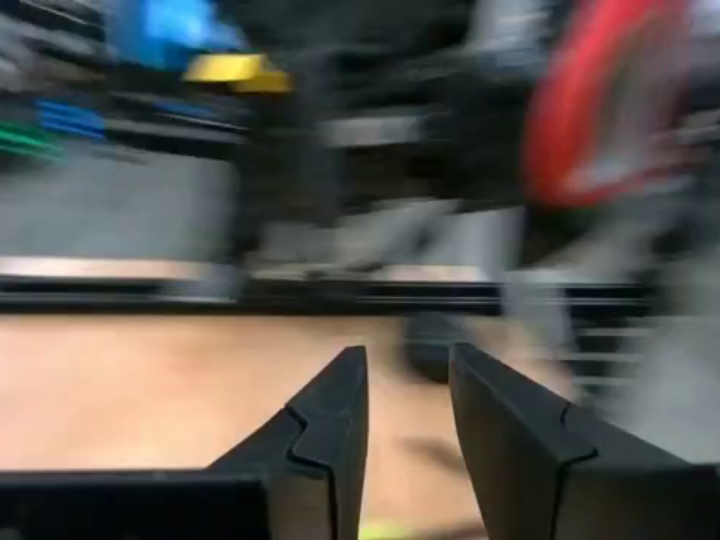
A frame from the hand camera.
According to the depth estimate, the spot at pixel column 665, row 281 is 69.2 centimetres from the camera.
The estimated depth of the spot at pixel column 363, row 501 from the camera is 37.5 centimetres.
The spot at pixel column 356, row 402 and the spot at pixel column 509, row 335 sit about 59.2 centimetres from each other.
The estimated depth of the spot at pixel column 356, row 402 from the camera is 7.8 centimetres.
